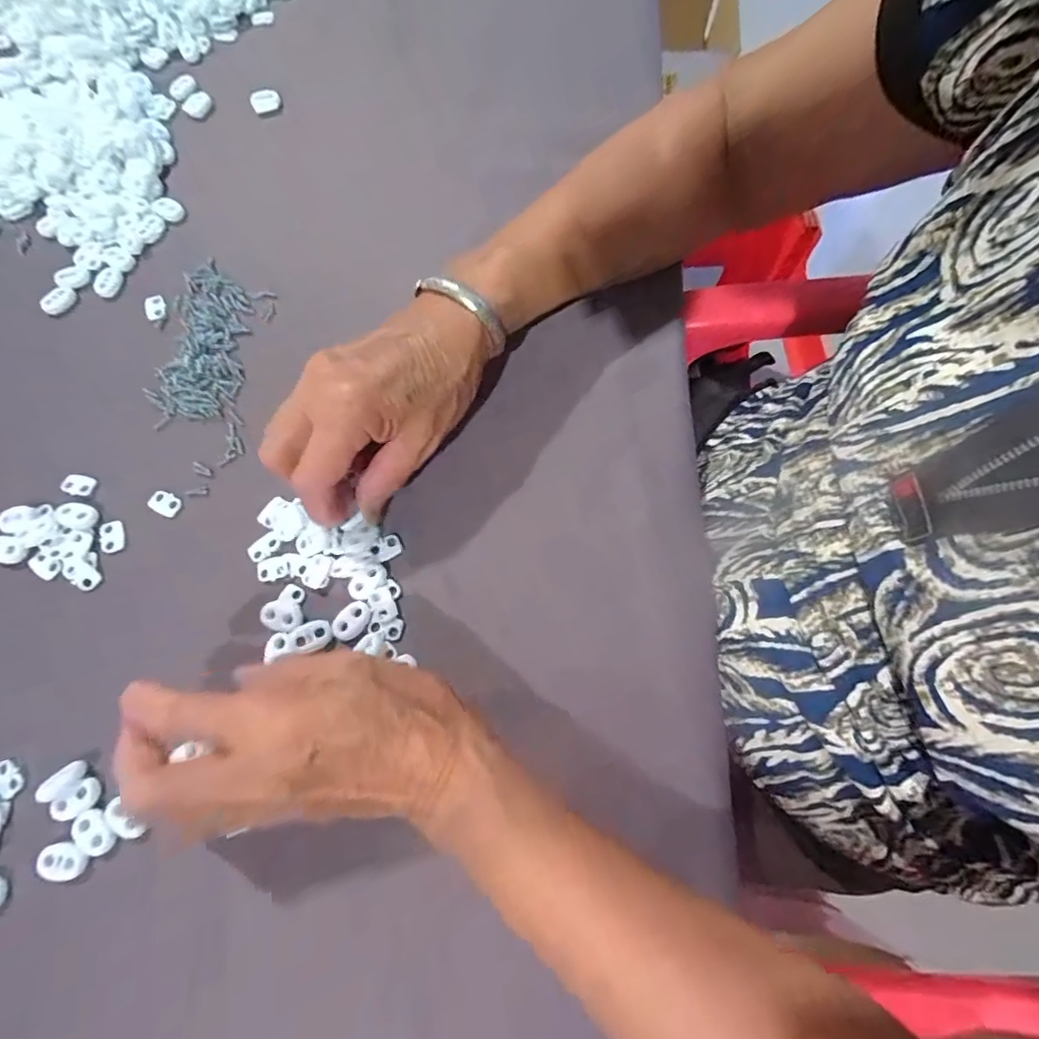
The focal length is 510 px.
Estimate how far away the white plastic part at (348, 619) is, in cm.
27.5
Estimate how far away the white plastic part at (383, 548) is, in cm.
28.8
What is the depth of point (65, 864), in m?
0.24
